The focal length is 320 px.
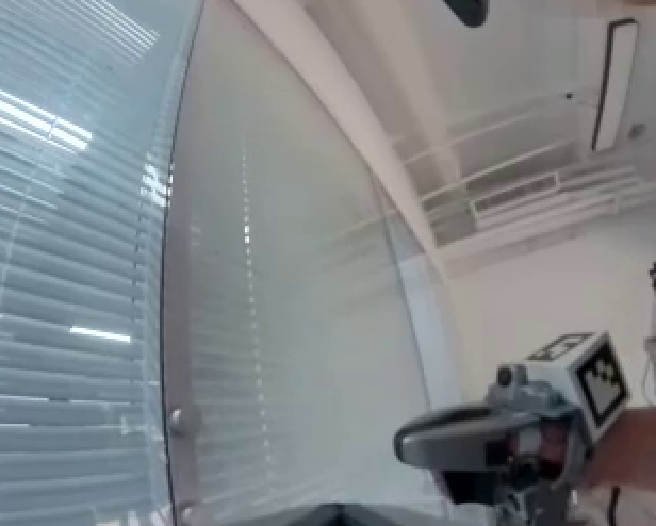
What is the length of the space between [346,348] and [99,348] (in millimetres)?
503

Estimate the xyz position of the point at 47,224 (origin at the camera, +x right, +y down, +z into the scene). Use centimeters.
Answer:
(-26.8, -5.3, 26.0)

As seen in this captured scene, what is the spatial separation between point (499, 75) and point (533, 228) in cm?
140.8

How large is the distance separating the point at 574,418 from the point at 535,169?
357.0 cm

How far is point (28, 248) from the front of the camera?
0.24m

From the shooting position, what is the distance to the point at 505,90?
2.37 metres

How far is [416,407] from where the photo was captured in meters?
0.97

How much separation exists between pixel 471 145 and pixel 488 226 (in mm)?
762

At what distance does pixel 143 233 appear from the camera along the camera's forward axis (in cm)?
35.3

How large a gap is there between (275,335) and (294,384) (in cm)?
8.3

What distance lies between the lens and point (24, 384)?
7.41 inches

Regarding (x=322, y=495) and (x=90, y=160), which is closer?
(x=90, y=160)

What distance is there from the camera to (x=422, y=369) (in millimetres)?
1165

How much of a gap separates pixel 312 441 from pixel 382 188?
4.806 ft

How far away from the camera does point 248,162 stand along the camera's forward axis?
61.2 centimetres

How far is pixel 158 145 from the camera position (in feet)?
1.40

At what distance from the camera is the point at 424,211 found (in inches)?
130.35

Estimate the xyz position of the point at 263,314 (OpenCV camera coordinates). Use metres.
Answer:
(-0.098, 0.075, 0.475)

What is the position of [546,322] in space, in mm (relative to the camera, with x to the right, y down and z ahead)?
(2096, 473, 2736)

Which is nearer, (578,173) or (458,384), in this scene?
(458,384)

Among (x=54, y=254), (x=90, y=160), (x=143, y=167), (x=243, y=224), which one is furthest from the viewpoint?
(x=243, y=224)

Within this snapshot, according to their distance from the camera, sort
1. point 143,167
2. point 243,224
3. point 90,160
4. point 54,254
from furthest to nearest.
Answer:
point 243,224, point 143,167, point 90,160, point 54,254

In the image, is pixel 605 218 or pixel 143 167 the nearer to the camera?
pixel 143 167
